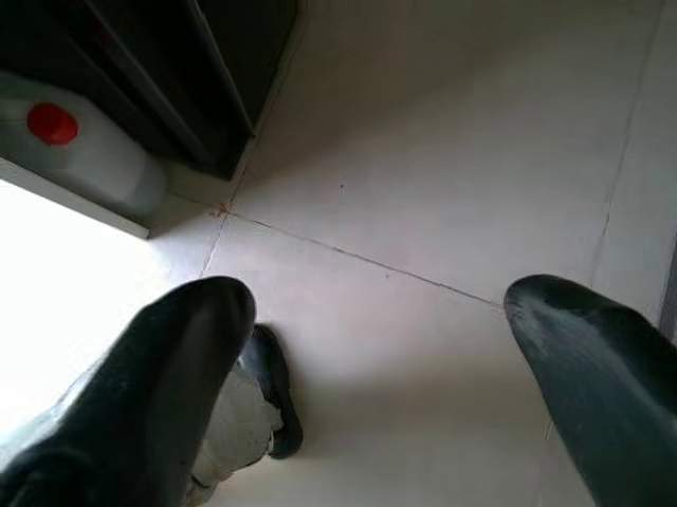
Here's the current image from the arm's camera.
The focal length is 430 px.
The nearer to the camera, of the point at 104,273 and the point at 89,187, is the point at 89,187.
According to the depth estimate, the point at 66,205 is 19.1 in from the camera.
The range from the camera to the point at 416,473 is 24.2 in.
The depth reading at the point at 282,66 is 29.7 in.
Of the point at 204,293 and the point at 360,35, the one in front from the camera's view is the point at 204,293.
